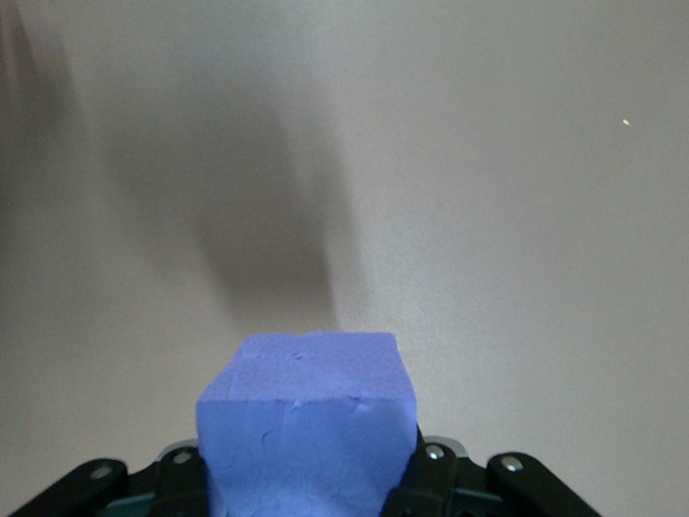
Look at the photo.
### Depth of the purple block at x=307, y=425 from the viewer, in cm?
10.8 cm

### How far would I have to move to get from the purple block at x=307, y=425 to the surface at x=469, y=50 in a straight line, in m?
0.242 m

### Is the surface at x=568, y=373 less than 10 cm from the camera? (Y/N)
N

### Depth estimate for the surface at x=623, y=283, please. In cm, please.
27.8 cm

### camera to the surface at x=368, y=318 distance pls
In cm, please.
27.1 cm

